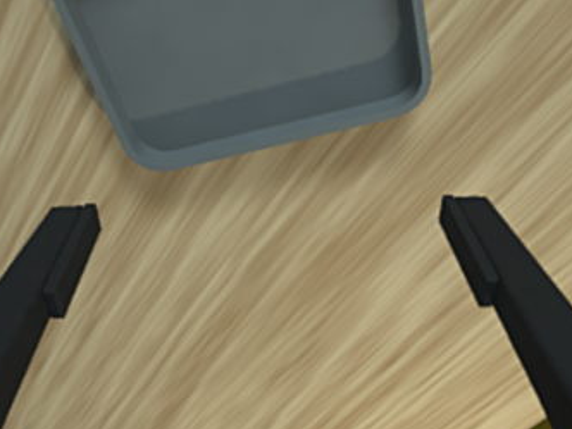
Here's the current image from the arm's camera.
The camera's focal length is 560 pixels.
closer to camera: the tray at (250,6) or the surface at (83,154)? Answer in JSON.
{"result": "tray at (250,6)"}
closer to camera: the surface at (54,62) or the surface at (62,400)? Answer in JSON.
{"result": "surface at (54,62)"}
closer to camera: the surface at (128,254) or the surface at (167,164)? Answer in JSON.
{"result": "surface at (167,164)"}
